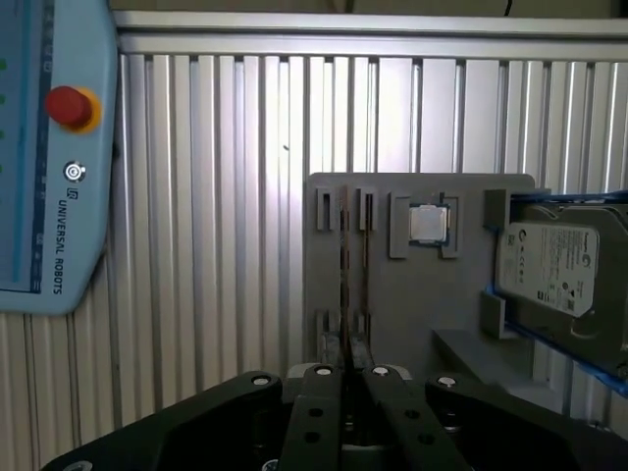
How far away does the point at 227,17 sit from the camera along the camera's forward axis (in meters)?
0.331

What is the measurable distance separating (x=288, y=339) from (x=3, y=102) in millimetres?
310

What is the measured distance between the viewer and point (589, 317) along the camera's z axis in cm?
23.7

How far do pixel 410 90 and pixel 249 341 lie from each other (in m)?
0.272

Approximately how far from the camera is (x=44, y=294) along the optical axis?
0.322 m

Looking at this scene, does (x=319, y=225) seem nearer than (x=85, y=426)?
Yes

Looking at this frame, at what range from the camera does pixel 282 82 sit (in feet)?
1.125

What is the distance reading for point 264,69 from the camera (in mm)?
342

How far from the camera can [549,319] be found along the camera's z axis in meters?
0.273

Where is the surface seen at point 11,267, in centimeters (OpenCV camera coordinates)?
(-25.4, 2.3, 32.1)

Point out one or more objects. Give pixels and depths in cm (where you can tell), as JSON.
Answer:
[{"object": "square silver chip", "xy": [429, 225], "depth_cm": 34.0}, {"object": "hard drive", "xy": [554, 260], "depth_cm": 26.7}, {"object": "ram", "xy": [344, 285]}]

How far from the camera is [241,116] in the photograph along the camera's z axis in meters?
0.345

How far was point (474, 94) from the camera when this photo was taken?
346 millimetres

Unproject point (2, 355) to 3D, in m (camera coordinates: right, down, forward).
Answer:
(-0.294, 0.109, 0.361)

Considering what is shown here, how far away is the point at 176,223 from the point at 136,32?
16.9 centimetres

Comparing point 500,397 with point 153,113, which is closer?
point 500,397

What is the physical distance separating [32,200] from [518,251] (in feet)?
1.312

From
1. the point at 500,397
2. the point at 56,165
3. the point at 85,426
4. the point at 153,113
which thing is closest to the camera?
the point at 500,397
